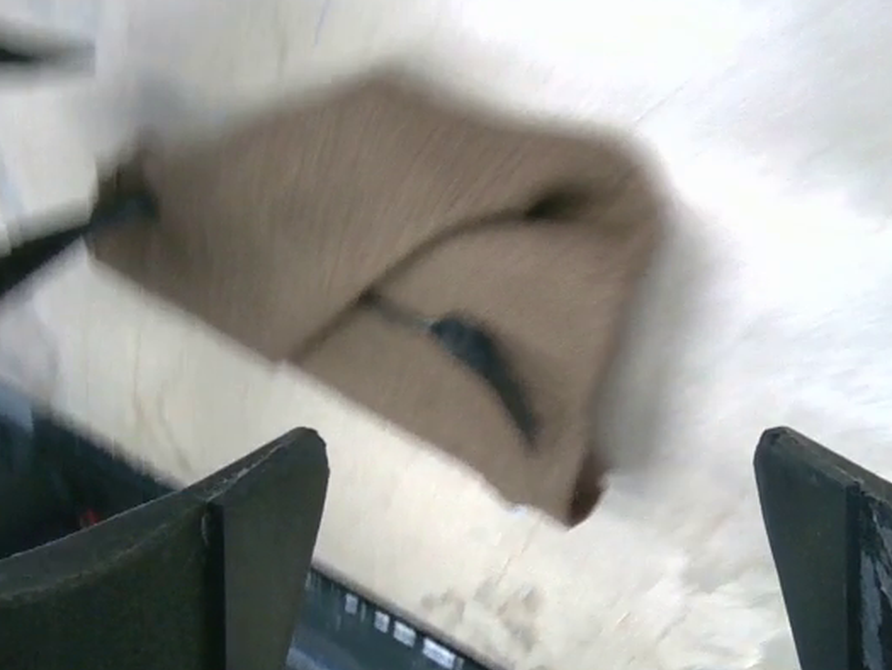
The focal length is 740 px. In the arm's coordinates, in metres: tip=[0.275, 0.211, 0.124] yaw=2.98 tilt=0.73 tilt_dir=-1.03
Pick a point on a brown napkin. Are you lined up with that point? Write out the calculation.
Brown napkin: at (412, 198)
Where the gripper would land if lowered vertically: (714, 308)
Gap right in the image: about -0.092 m
Gap up in the image: about 0.034 m
Image right, in the arm's axes = (cos(yaw), sin(yaw)) = (cos(2.98), sin(2.98)) = (-0.987, 0.161)
Image up, in the arm's axes = (-sin(yaw), cos(yaw)) = (-0.161, -0.987)
Move = gap right * image right + gap up * image up = -0.092 * (-0.987, 0.161) + 0.034 * (-0.161, -0.987) = (0.085, -0.048) m
Goal = tip + move = (0.275, 0.211) + (0.085, -0.048) = (0.360, 0.163) m
Distance to move = sqrt(0.085^2 + (-0.048)^2) = 0.098 m
Lined up (within 0.02 m)? 0.098 >= 0.02, so no
